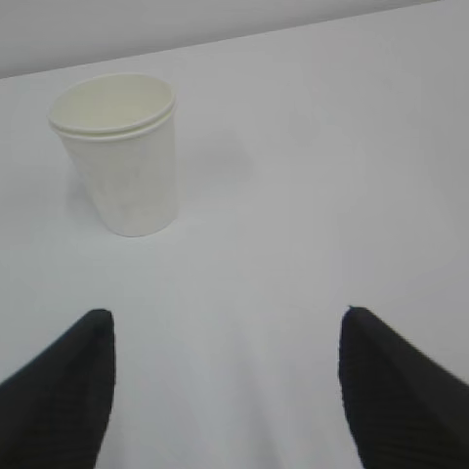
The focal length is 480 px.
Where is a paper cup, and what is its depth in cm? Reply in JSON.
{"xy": [117, 151], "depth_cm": 26.8}
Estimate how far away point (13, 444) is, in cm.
6.5
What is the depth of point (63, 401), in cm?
8.2
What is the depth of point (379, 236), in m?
0.295
